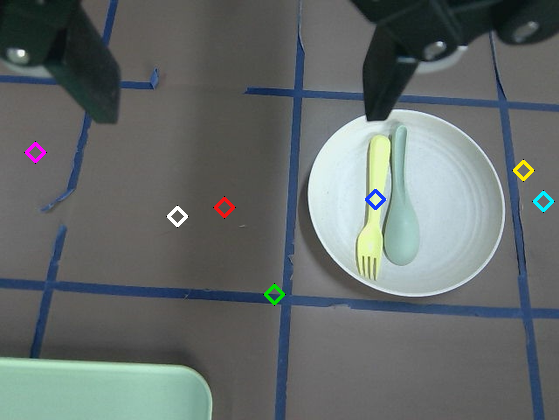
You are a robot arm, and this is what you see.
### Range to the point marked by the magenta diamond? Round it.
Approx. 0.45 m.

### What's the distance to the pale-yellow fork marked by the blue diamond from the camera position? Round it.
Approx. 0.43 m.

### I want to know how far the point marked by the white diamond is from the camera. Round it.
Approx. 0.43 m.

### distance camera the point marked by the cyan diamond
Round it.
Approx. 0.44 m.

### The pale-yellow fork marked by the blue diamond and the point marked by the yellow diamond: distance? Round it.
Approx. 0.17 m.

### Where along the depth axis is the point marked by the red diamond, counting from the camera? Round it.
Approx. 0.44 m.

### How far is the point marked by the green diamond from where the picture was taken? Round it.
Approx. 0.41 m.

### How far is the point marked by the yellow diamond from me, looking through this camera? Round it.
Approx. 0.45 m.

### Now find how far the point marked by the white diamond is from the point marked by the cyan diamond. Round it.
Approx. 0.39 m.

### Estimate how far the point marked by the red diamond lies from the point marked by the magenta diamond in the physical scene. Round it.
Approx. 0.22 m.

